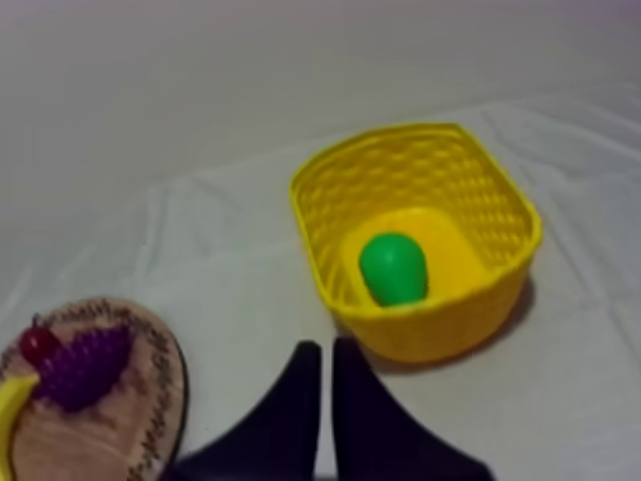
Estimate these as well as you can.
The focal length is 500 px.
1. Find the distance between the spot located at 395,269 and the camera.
41.1 centimeters
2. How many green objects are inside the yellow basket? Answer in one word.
One
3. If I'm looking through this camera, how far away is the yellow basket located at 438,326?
34.3 centimeters
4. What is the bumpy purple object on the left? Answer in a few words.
A bunch of grapes
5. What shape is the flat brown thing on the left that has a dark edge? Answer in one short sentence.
It is round.
